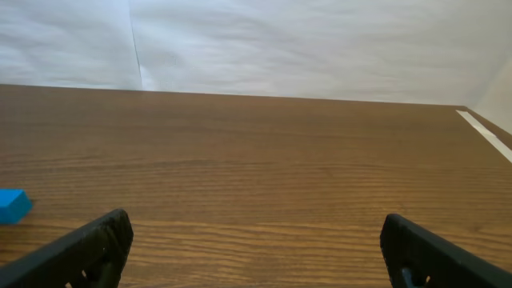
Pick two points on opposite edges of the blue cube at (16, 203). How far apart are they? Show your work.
Real size ≈ 3.7 cm
Edges: (16, 189), (16, 222)
Size in pixels = 222 − 189 = 33 px
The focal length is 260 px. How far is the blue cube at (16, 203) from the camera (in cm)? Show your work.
Depth = focal length × real size ÷ size in pixels = 260 × 3.7 ÷ 33 = 29.2 cm
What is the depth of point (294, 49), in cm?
56.0
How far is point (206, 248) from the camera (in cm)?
27.8
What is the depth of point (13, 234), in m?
0.278
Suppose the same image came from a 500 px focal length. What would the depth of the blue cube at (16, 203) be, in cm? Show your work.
Depth = focal length × real size ÷ size in pixels = 500 × 3.7 ÷ 33 = 56.1 cm
